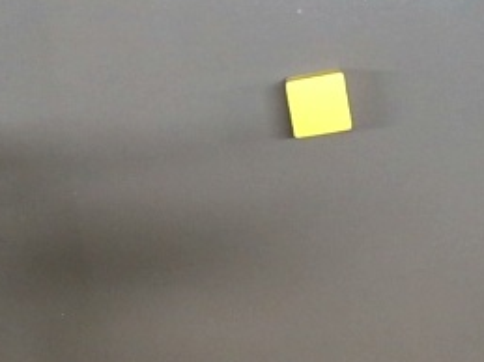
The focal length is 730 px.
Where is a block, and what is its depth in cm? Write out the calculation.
Location: (320, 107)
Edges: (290, 109), (348, 99)
Apparent size = √((348 − 290)² + (109 − 99)²) = 59 px
Actual size ≈ 5.0 cm
Depth = focal length × actual size ÷ apparent size = 730 × 5.0 ÷ 59 = 61.9 cm
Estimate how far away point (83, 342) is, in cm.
72.7
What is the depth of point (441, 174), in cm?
66.1
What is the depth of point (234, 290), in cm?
70.2
